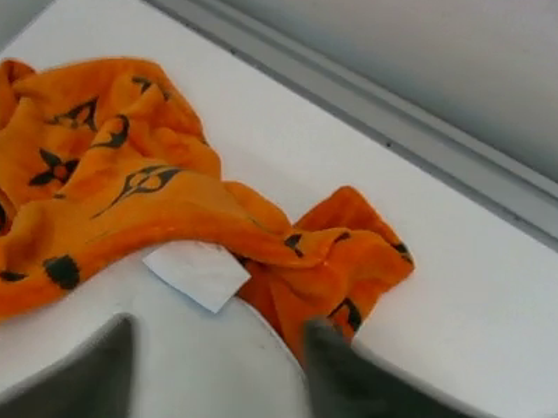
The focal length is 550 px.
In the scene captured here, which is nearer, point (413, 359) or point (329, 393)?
point (329, 393)

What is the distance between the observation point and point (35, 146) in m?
0.479

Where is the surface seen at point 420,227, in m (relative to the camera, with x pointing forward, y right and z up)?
(0.443, 0.110, -0.015)

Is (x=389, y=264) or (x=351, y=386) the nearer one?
(x=351, y=386)

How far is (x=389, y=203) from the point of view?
45.8 centimetres

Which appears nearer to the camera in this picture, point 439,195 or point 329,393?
point 329,393

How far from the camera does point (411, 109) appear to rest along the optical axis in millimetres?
513

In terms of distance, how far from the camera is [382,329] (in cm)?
40.9

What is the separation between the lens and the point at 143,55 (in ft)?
1.977

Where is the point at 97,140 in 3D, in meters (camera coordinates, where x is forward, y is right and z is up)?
(0.455, -0.153, 0.058)

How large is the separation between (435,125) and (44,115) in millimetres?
365

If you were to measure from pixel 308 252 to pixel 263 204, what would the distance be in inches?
3.09

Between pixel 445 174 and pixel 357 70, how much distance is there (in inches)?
5.74

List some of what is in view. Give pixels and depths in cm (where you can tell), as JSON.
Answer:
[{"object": "small white tag", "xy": [195, 276]}, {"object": "pillowcase", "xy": [81, 188]}, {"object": "metal rail", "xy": [444, 153], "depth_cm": 48.5}]

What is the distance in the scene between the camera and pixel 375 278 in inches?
15.95

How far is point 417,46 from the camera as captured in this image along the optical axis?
471mm

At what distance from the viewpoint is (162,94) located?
510 mm

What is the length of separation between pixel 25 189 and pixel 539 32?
397mm
